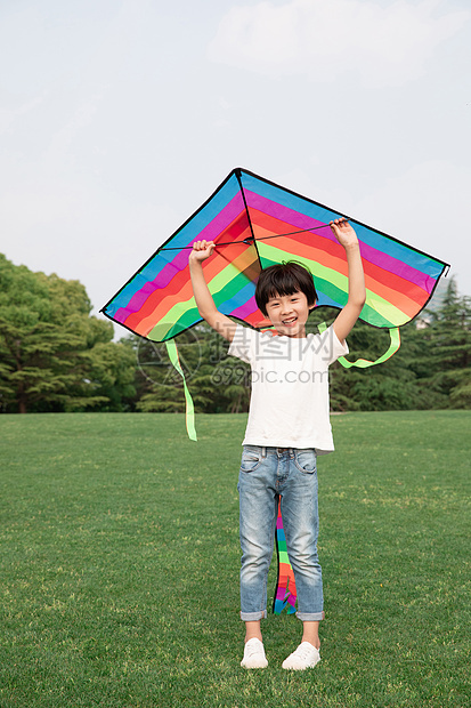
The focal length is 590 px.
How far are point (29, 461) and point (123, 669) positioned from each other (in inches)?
320

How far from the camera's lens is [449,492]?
7.44 metres

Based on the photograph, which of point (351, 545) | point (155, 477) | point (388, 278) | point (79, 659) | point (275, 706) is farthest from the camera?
point (155, 477)

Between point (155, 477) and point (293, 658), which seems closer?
point (293, 658)

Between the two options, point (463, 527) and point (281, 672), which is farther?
point (463, 527)

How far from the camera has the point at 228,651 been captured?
296 centimetres

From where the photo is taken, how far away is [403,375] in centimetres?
3944

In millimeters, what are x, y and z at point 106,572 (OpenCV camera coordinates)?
(-939, 1591, 4285)

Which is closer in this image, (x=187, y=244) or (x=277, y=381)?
(x=277, y=381)

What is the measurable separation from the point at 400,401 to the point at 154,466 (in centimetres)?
3099

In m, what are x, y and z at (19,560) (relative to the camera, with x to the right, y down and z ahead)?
(-1.69, 1.61, 4.61)

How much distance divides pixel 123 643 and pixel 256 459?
3.97 feet

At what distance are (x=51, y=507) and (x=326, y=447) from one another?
4735mm

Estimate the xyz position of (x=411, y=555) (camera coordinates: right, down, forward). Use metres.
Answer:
(1.40, 1.60, 4.69)

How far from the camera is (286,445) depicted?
2822 millimetres

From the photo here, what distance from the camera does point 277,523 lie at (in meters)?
3.55

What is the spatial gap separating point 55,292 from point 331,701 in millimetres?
37018

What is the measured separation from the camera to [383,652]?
292 centimetres

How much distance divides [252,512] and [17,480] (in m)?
6.58

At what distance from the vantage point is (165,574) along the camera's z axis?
4211 millimetres

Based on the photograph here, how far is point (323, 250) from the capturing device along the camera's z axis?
3648mm

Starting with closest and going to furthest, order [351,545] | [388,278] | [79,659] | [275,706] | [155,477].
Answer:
1. [275,706]
2. [79,659]
3. [388,278]
4. [351,545]
5. [155,477]

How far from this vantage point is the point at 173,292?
3951mm
